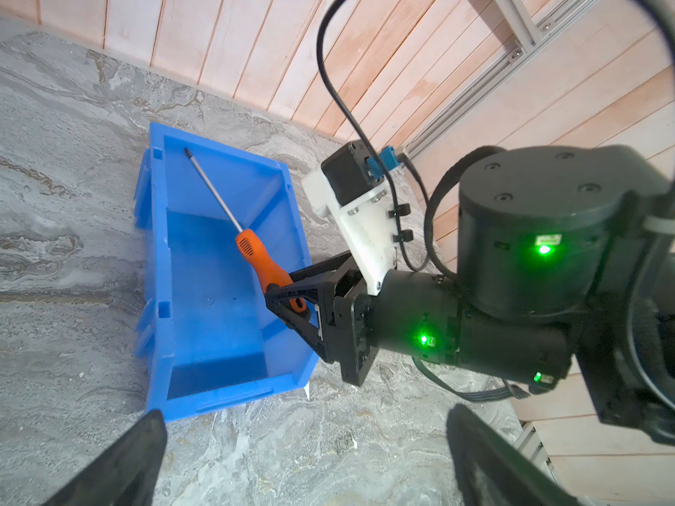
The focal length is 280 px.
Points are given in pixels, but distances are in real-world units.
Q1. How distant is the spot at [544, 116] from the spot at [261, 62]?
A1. Straight line: 61 cm.

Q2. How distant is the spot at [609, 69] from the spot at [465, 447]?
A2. Straight line: 80 cm.

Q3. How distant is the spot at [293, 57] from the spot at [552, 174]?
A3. Straight line: 52 cm.

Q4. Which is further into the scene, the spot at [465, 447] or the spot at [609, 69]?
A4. Probably the spot at [609, 69].

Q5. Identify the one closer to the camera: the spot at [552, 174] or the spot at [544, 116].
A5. The spot at [552, 174] is closer.

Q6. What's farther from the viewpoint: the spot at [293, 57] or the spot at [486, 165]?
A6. The spot at [293, 57] is further.

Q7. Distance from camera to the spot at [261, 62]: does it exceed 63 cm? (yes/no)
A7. no

